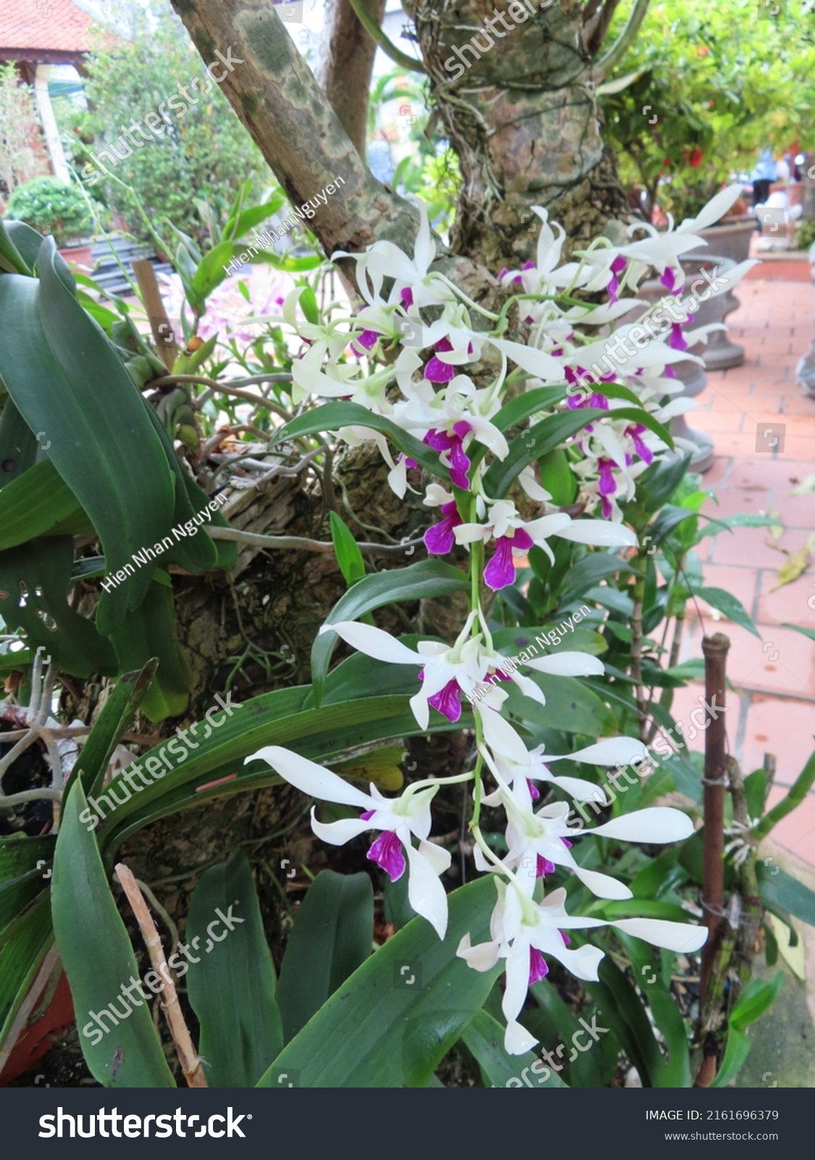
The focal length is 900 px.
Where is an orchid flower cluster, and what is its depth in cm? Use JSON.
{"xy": [473, 518], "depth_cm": 29.4}
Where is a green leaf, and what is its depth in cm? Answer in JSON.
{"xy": [100, 963], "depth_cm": 28.8}
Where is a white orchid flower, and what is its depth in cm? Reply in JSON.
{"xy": [548, 939], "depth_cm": 24.3}
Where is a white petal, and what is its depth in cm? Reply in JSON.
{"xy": [311, 777], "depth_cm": 24.8}
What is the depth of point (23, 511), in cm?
31.6
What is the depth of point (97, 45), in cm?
43.6
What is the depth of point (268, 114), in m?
0.370
